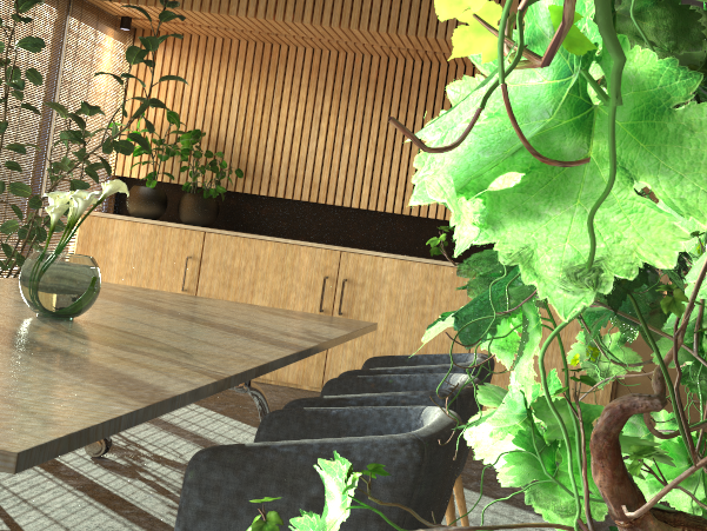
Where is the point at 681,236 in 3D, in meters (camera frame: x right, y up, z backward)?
(0.09, 0.01, -0.30)

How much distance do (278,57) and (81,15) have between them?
1826 mm

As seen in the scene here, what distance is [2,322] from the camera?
365 cm

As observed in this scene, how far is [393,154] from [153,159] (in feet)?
7.30

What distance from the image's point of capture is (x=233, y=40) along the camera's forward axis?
987 centimetres

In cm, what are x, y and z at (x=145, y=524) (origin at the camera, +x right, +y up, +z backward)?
(-91, -114, -470)

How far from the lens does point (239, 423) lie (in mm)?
7270

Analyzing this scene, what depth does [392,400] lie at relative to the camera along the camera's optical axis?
3426mm

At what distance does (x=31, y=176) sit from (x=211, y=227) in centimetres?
183

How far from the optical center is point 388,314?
29.5 ft

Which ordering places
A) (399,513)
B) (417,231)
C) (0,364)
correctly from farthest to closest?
1. (417,231)
2. (0,364)
3. (399,513)

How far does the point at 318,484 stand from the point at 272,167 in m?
7.64

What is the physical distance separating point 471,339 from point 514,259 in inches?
18.7

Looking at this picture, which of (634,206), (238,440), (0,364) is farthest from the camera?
(238,440)

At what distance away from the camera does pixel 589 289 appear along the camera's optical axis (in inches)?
11.5

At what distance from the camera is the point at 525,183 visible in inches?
11.6

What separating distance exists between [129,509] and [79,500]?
0.24 m

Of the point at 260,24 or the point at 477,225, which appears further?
the point at 260,24

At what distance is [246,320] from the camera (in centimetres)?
486

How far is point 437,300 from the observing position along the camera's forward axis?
29.3 feet

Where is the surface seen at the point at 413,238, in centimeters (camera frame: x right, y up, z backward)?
(56, 25, -977)

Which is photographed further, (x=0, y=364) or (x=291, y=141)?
(x=291, y=141)

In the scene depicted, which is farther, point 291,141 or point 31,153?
point 291,141
